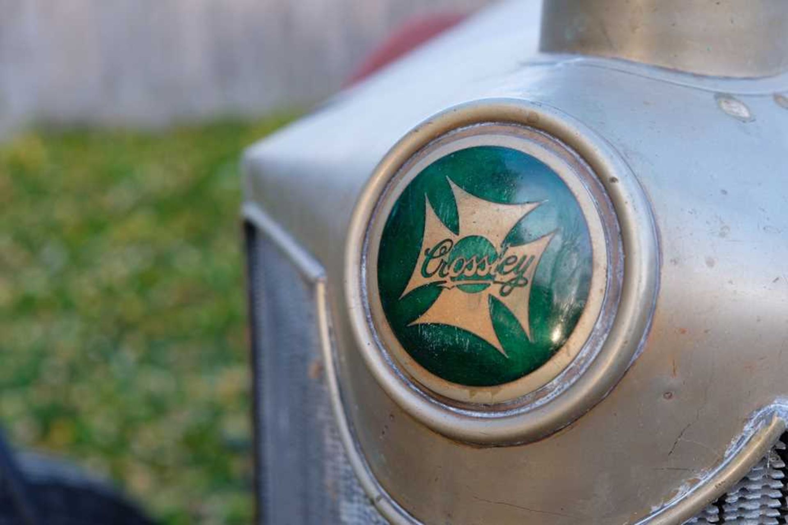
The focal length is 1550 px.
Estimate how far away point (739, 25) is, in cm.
41.6
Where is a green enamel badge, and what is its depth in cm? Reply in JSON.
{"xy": [484, 266], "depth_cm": 38.1}
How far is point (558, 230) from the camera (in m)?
0.375
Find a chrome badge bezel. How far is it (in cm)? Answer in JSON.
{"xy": [601, 310], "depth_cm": 37.4}
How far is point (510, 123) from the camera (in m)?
0.393
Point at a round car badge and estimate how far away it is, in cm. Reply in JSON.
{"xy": [488, 275], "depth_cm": 38.0}
